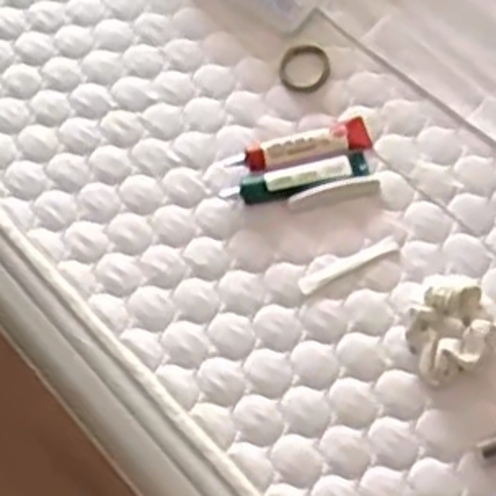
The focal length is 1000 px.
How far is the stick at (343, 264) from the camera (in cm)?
80.5
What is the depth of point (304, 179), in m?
0.836
